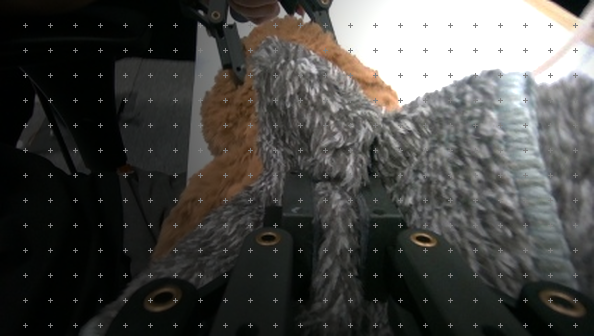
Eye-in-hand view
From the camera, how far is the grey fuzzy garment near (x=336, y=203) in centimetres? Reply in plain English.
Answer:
The camera is 8.5 centimeters from the grey fuzzy garment near (x=336, y=203).
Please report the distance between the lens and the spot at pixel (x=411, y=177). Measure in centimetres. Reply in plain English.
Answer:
9.5 centimeters from the camera.
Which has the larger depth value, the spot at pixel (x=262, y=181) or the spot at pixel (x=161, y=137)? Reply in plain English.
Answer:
The spot at pixel (x=161, y=137), it's more distant.
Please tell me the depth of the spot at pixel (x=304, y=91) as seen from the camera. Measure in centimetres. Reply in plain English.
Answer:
I'd say 9.8 centimeters.
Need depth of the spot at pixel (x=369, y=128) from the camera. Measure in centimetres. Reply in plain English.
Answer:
Its depth is about 9.4 centimeters.
